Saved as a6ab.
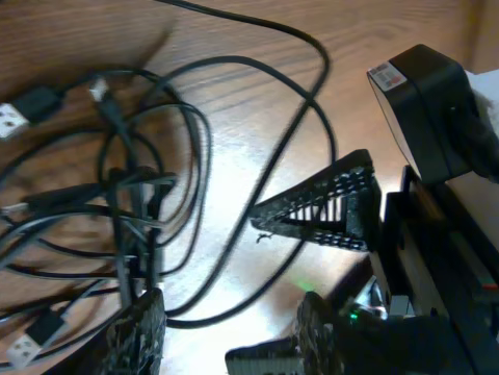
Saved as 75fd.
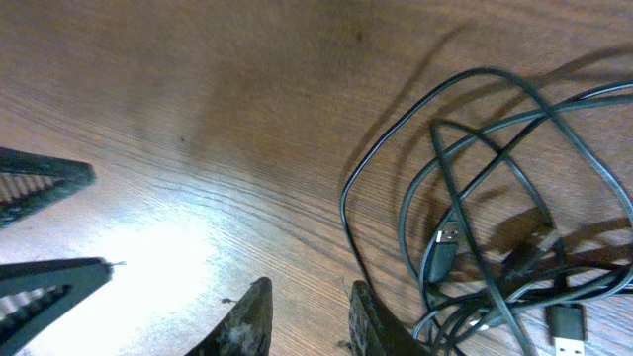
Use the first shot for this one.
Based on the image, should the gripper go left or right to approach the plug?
Left
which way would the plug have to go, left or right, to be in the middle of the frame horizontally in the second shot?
Left
